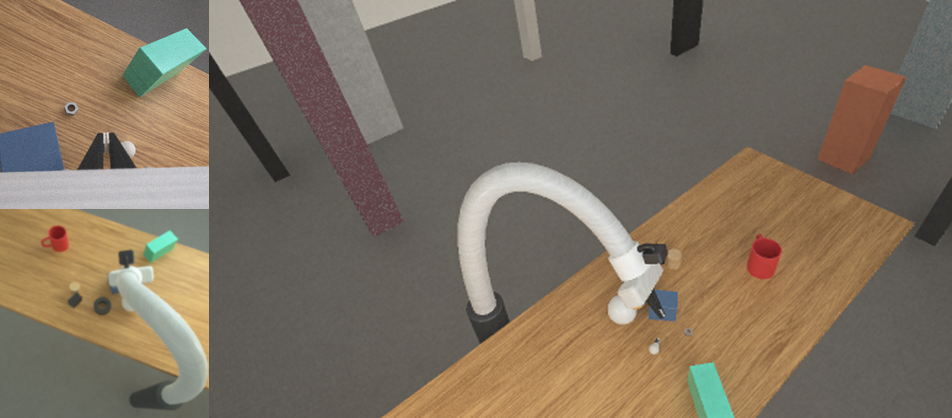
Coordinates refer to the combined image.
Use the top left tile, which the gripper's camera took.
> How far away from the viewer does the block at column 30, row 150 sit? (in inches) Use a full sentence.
Relative to the camera, the block at column 30, row 150 sits at a depth of 5.4 in.
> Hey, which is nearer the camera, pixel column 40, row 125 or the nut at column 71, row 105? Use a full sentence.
Comparing how far pixel column 40, row 125 and the nut at column 71, row 105 are from the camera, the nearer is pixel column 40, row 125.
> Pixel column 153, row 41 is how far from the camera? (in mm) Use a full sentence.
From the viewpoint of this photo, pixel column 153, row 41 is 1467 mm away.
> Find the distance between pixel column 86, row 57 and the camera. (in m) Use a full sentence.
The z-distance from the camera to pixel column 86, row 57 is 0.263 m.
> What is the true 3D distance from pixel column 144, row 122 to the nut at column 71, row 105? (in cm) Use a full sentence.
Between pixel column 144, row 122 and the nut at column 71, row 105, the distance is 11.4 cm.
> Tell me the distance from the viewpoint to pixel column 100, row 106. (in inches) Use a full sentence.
In this image, the depth of pixel column 100, row 106 is roughly 9.1 in.
